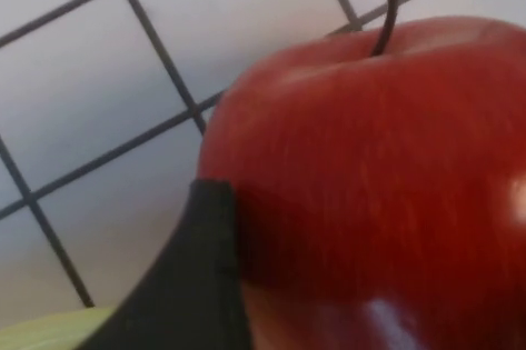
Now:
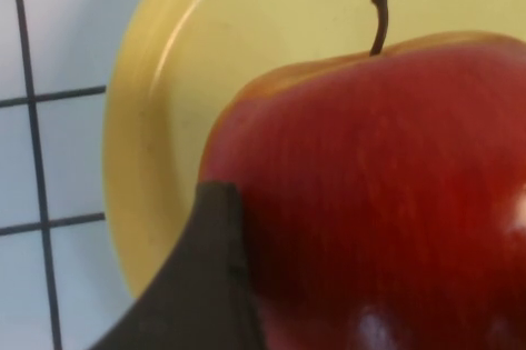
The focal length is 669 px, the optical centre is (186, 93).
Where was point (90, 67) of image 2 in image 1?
out of view
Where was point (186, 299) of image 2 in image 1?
on the gripper
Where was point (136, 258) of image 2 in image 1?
out of view
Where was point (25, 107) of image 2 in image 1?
out of view
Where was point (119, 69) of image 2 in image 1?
out of view
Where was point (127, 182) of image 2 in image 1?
out of view
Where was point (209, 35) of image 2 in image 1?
out of view
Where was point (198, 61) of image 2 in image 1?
out of view
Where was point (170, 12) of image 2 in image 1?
out of view
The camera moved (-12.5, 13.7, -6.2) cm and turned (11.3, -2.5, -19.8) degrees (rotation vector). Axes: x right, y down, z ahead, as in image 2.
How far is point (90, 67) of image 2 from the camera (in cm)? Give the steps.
Same point in image 1: out of view, so can't triangulate
Depth by eye ≈ 21.3 cm
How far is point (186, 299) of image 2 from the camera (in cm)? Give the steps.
Same point in image 1: it moves with the camera, so can't triangulate
Depth by eye ≈ 7.4 cm
